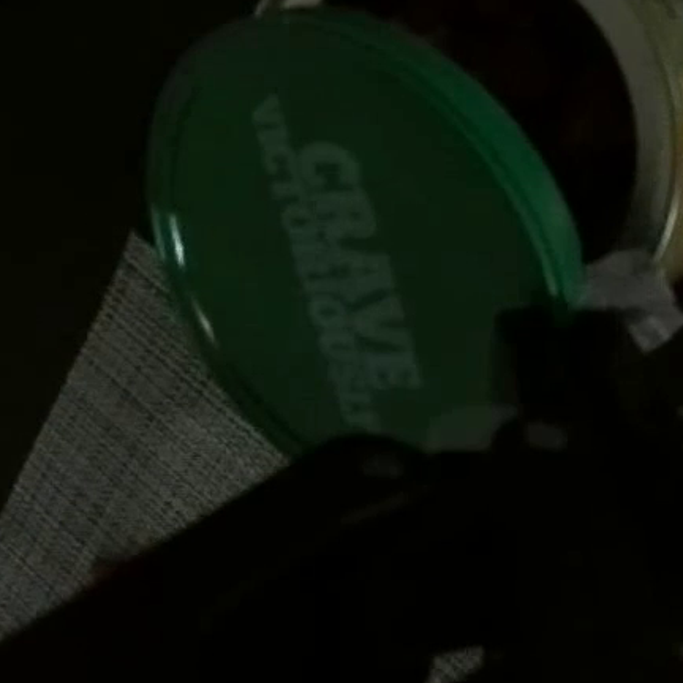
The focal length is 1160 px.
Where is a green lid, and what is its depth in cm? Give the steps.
Location: (358, 203)
Opposite edges: (251, 19), (456, 420)
Apparent size = √((456 − 251)² + (420 − 19)²) = 450 px
Actual size ≈ 6.9 cm
Distance = focal length × actual size / apparent size = 1160 × 6.9 / 450 = 17.8 cm
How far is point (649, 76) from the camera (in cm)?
17.9
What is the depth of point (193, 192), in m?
0.196
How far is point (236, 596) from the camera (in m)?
0.099
